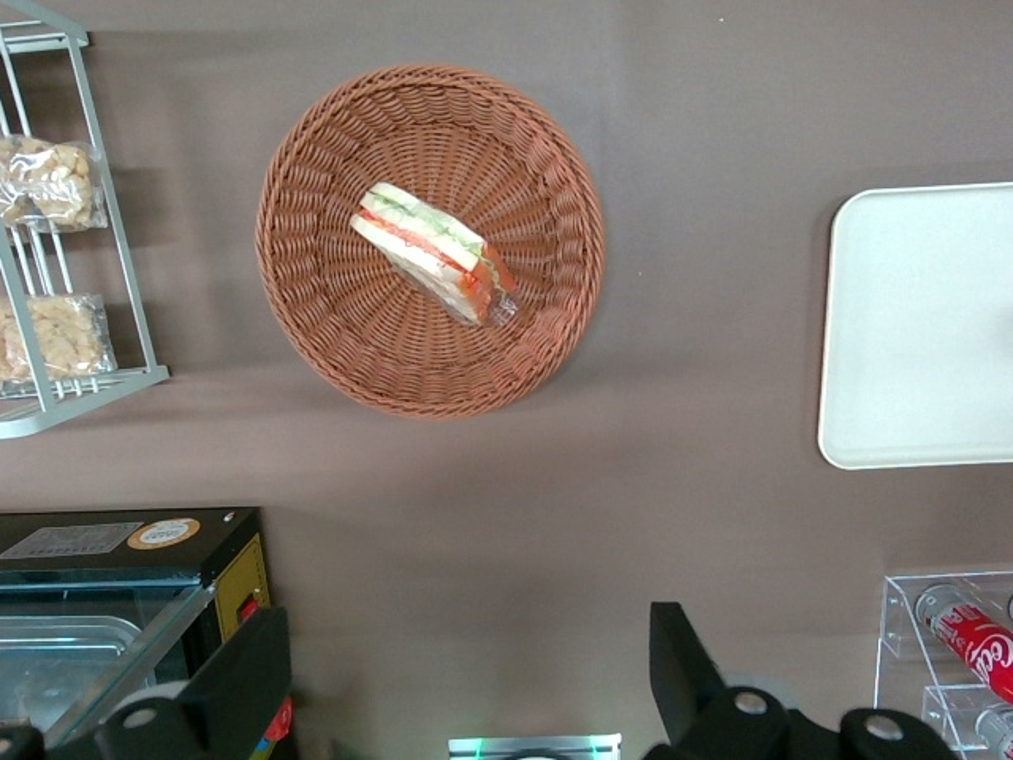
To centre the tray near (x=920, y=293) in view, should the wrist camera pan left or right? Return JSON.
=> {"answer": "right"}
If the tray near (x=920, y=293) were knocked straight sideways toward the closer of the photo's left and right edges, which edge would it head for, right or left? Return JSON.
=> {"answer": "right"}
